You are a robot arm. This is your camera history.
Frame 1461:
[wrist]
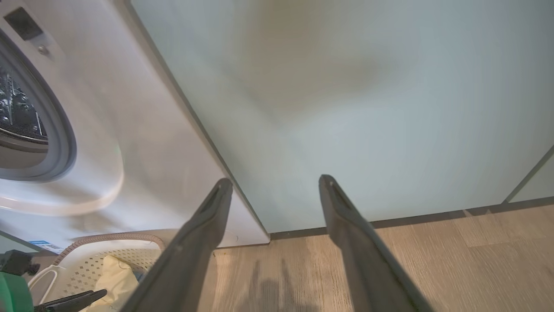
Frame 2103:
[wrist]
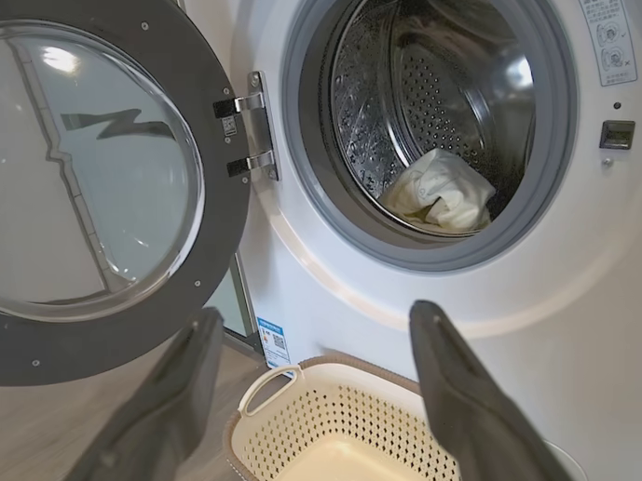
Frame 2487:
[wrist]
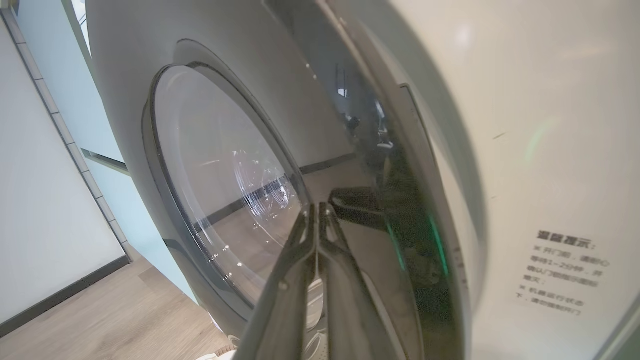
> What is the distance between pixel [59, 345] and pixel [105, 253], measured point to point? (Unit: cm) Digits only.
37.0
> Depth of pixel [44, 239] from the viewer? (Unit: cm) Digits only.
79.9
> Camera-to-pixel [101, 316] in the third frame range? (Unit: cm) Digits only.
70.3
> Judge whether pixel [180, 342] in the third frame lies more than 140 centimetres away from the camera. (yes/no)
No
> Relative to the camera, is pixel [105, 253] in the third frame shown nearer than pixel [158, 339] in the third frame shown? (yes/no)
No
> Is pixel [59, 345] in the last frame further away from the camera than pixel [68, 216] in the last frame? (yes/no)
No
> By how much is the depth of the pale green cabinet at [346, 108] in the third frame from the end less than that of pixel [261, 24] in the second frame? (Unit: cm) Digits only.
32.2
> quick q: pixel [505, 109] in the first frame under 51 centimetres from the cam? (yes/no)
Yes
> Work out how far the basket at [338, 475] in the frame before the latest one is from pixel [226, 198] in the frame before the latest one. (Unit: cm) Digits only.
42.7
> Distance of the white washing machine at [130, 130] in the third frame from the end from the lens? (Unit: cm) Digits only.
22.5
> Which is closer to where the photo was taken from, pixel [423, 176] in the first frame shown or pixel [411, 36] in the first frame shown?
pixel [411, 36] in the first frame shown
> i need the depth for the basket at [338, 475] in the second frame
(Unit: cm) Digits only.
64.8
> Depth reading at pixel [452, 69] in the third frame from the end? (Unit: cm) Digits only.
18.0
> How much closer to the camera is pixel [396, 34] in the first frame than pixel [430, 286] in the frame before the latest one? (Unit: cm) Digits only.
37.5
